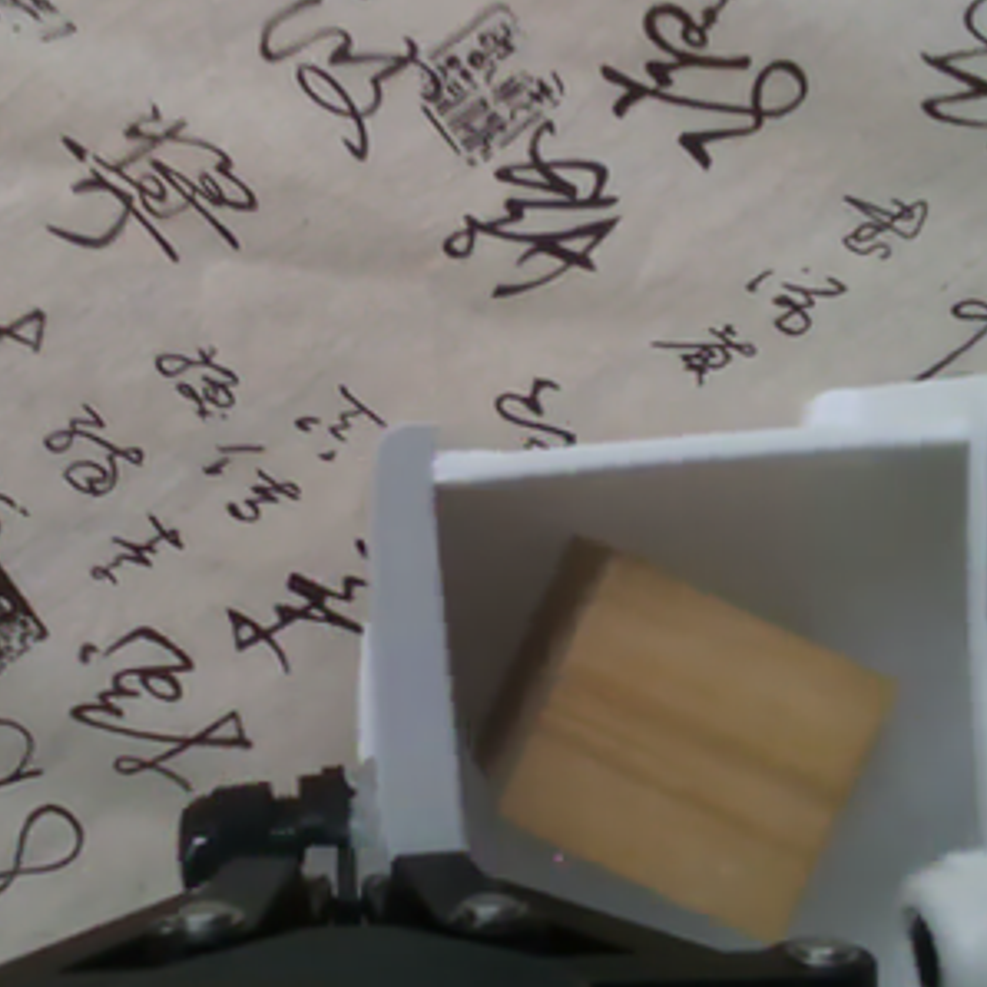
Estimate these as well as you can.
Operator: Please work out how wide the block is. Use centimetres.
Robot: 6.9
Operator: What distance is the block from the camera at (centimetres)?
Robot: 29.2
